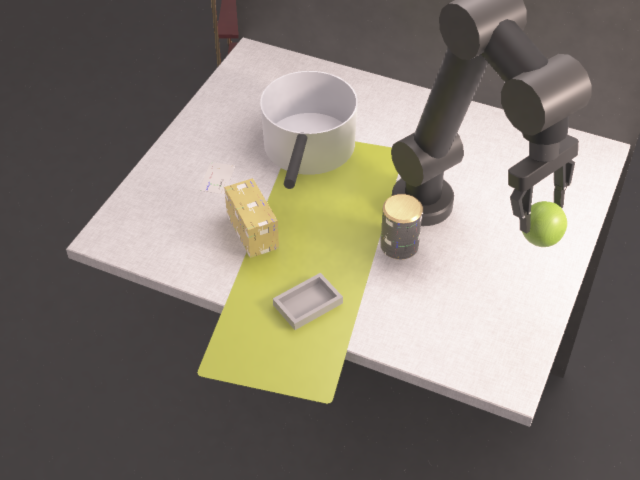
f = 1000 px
**Question:** If you measured from the camera, would the box near column 251, row 217 or the pot near column 308, row 113 be closer?
**Answer:** the box

**Question:** Could you tell me how far apart the tray near column 307, row 301 and the box near column 251, row 217 really are? Give it in metres.
**Answer:** approximately 0.19 m

**Question:** Depth of pixel column 213, row 65 minus depth of pixel column 474, row 388? Give it in metres.
**Answer:** approximately 1.99 m

**Question:** What's the distance from my viewpoint to the tray near column 307, row 301? Give it in metres.
**Answer:** approximately 1.84 m

**Question:** How far away does pixel column 531, row 215 sit from the point where this was shot? Give it in metres.
**Answer:** approximately 1.69 m

